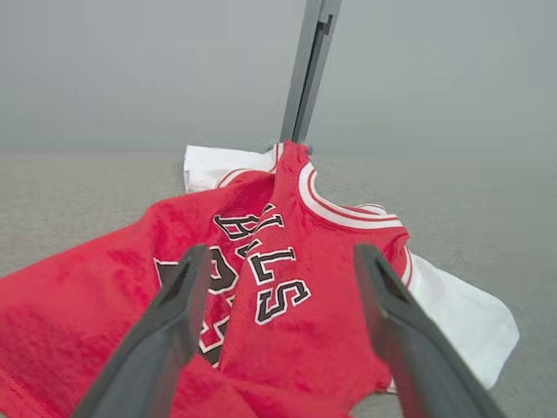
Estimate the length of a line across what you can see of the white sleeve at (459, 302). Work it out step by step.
Physical size ≈ 10.9 cm
Edge pixels: (426, 260), (505, 360)
Size in pixels = √((505 − 426)² + (360 − 260)²) = 127 px
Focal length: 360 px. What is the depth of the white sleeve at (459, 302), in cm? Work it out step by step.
Distance = focal length × physical size ÷ size in pixels = 360 × 10.9 ÷ 127 = 30.9 cm
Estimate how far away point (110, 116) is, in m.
0.663
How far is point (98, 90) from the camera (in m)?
0.628
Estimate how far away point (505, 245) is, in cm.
44.1
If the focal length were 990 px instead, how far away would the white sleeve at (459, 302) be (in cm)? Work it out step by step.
Distance = focal length × physical size ÷ size in pixels = 990 × 10.9 ÷ 127 = 85.0 cm
